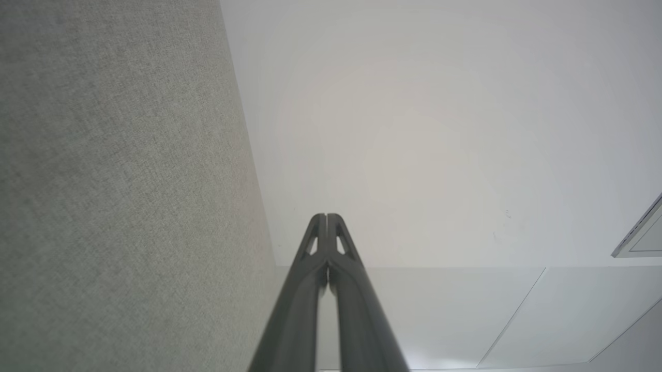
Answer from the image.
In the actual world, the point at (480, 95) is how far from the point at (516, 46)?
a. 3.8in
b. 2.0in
a. 3.8in
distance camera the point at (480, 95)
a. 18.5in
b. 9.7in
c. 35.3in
a. 18.5in
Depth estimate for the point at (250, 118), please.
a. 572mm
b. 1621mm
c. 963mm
a. 572mm
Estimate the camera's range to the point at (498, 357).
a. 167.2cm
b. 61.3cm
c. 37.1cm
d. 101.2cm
d. 101.2cm
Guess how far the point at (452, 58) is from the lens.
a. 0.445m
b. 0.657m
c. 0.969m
a. 0.445m
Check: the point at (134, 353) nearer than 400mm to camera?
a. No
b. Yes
b. Yes
